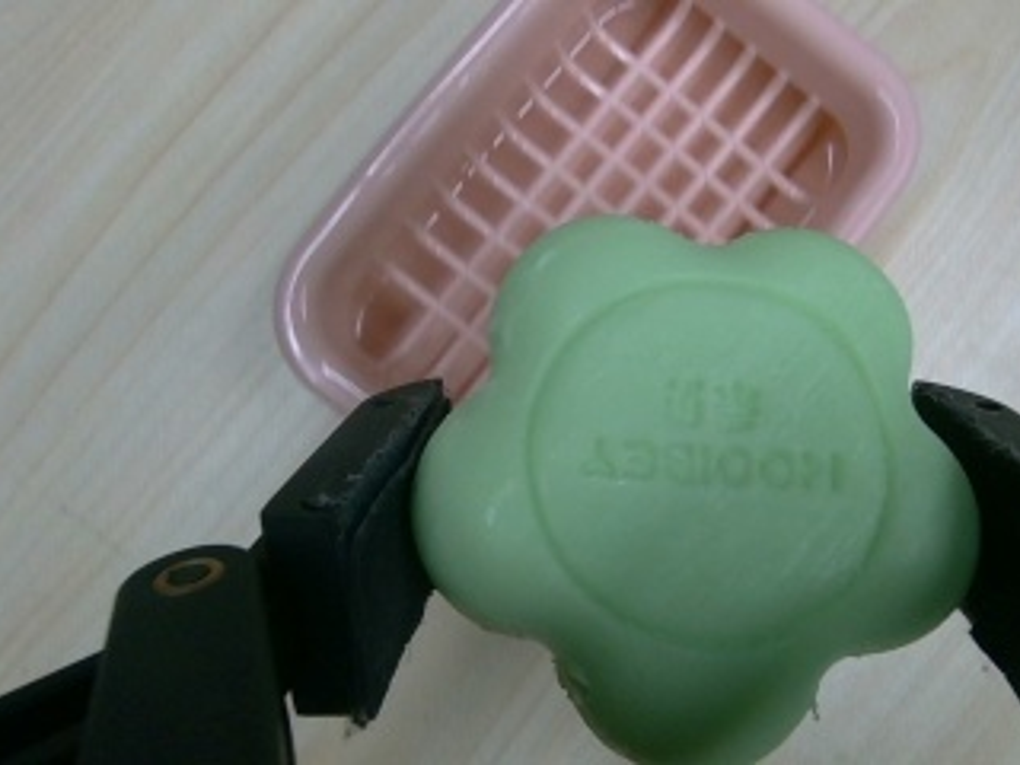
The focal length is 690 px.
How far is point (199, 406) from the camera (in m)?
0.161
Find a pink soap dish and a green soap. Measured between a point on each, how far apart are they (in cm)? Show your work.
Pink soap dish: pixel (706, 116), depth ≈ 16.1 cm
Green soap: pixel (696, 514), depth ≈ 6.8 cm
Gap across the image ≈ 7.6 cm
Depth gap = 16.1 - 6.8 = 9.3 cm
Total distance = √(gap across the image² + depth gap²) = √(7.6² + 9.3²) = 12.0 cm
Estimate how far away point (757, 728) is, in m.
0.070
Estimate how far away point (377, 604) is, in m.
0.071
